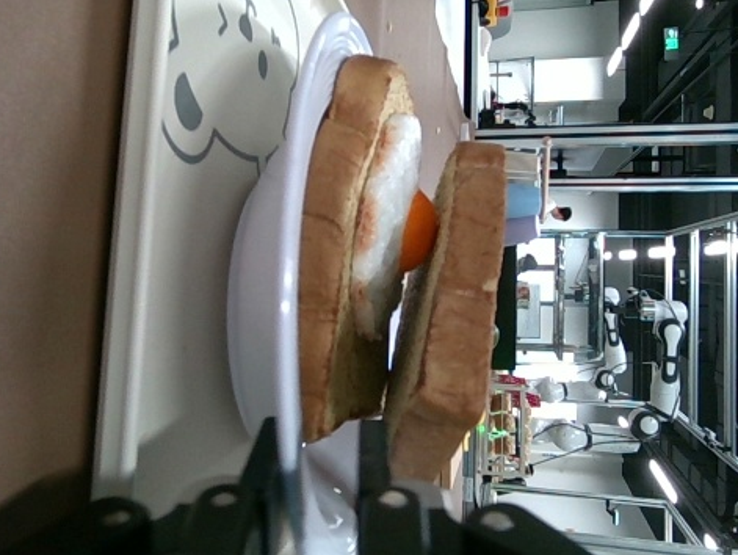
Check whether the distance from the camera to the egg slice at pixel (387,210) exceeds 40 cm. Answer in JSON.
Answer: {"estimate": false}
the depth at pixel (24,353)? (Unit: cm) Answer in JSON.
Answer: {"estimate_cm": 12.3}
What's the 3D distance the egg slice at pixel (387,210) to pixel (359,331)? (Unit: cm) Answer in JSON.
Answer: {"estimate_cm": 3.7}
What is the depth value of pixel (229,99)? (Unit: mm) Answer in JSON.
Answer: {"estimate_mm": 206}
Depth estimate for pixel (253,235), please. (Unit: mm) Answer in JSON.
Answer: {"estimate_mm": 182}
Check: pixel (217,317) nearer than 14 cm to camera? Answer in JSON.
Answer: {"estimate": false}
